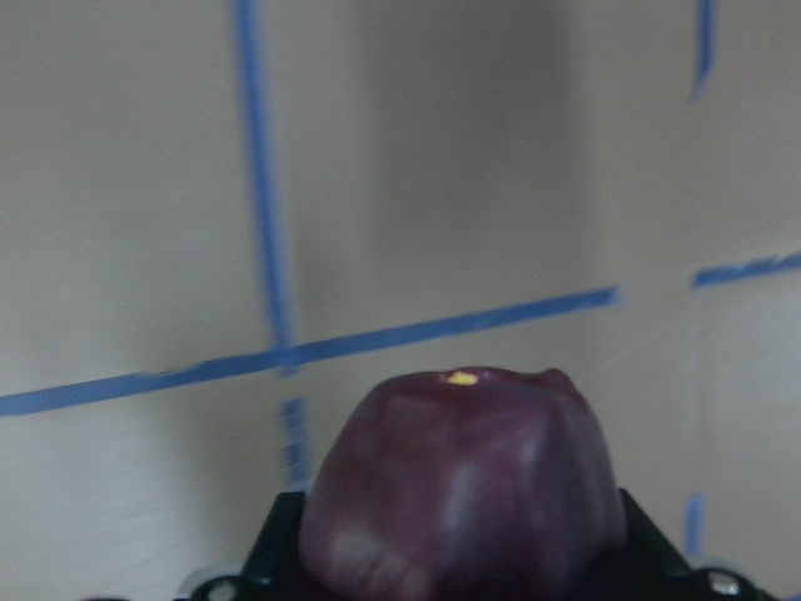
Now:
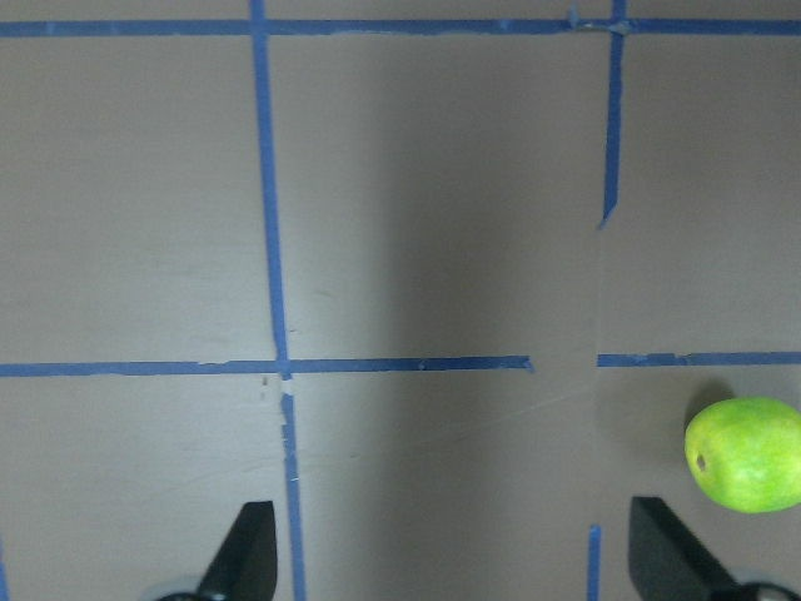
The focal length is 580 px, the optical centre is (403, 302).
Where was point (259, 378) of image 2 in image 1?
[249, 381]
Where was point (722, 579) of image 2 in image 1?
on the gripper
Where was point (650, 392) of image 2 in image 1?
[755, 311]
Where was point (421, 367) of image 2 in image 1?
[479, 325]
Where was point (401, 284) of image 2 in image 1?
[438, 211]
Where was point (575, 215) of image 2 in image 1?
[653, 87]
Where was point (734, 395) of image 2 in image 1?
out of view
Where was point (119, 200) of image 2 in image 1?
out of view
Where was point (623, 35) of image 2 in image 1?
out of view
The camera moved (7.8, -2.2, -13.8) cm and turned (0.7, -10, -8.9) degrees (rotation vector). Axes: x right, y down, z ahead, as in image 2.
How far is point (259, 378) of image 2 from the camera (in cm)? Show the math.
Same point in image 1: (249, 381)
Lens distortion: small
With the camera's turn undone = (249, 381) rotated by (-0.7, 10, 8.9) degrees = (343, 369)
Parallax in x = 343 - 259 = 84 px
Pixels from centre = 343 - 403 = -60 px
Depth = (focal length * move right - pixels from centre * move ahead) / parallax = (580 * 7.8 - (-60) * (-13.8)) / 84 = (4524 - 828) / 84 = 3696 / 84 = 44.0 cm
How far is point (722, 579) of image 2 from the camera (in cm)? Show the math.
Same point in image 1: it moves with the camera, so can't triangulate
Depth ≈ 11.0 cm
